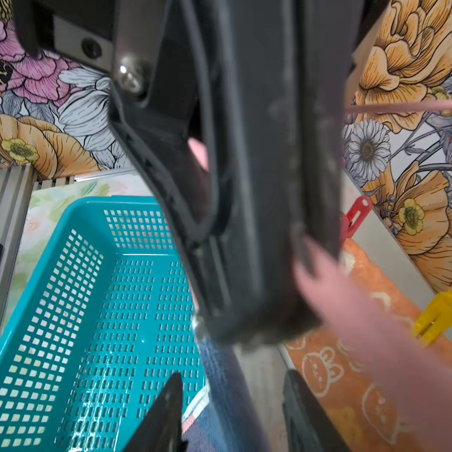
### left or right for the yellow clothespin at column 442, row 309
right

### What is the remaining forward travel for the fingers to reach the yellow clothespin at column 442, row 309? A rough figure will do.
~5cm

